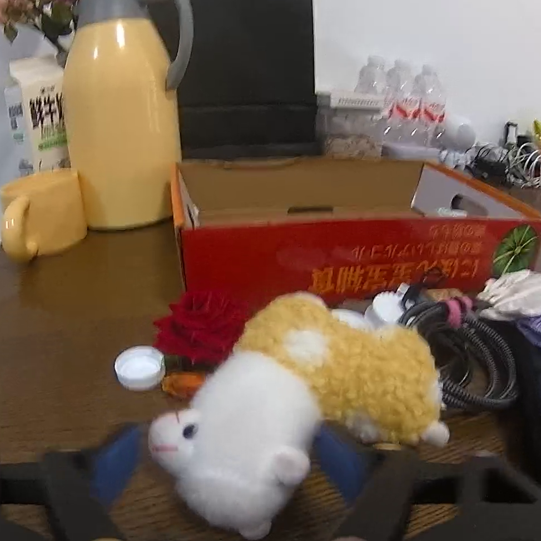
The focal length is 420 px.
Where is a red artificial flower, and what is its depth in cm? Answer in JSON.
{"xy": [202, 327], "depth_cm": 24.0}
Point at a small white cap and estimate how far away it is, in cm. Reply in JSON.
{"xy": [137, 367], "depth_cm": 24.1}
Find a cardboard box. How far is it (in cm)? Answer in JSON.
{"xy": [335, 229], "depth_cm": 26.8}
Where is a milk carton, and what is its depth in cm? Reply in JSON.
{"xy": [32, 96], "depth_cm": 43.0}
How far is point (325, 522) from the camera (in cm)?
16.3
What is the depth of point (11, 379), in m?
0.252
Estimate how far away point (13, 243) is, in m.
0.363
